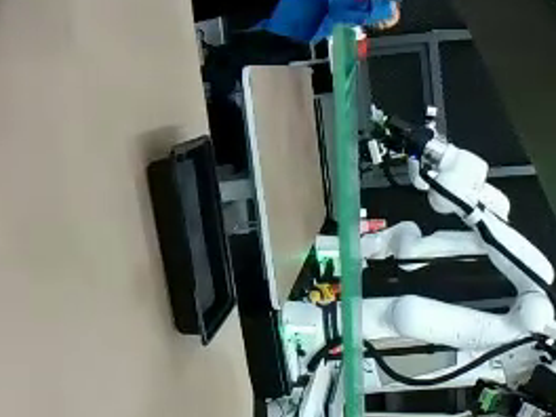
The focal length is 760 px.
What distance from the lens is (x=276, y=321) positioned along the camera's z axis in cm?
184.7

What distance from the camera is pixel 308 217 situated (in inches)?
95.67

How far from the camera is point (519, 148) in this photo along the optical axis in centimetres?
456.2

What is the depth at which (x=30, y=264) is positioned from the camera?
45.7cm

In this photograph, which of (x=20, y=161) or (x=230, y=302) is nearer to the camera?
(x=20, y=161)

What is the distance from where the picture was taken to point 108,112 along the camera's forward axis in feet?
2.004

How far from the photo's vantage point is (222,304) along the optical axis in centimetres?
79.9

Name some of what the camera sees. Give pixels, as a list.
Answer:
- PCB [346,302]

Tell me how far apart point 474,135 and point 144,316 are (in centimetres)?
419.5

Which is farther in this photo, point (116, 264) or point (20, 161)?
point (116, 264)

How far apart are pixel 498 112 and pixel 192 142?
4065mm

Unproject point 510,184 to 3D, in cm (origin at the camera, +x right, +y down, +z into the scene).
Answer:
(144.0, -17.4, 461.8)

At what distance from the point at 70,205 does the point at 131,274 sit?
4.55 inches

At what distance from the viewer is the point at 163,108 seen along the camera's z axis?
0.751m

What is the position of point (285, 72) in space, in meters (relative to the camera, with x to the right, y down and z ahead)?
(0.017, -0.399, 2.221)

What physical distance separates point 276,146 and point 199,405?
4.303 feet

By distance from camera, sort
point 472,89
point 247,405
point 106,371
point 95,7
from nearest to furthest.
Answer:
point 106,371 < point 95,7 < point 247,405 < point 472,89

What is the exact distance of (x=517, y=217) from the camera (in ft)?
15.326
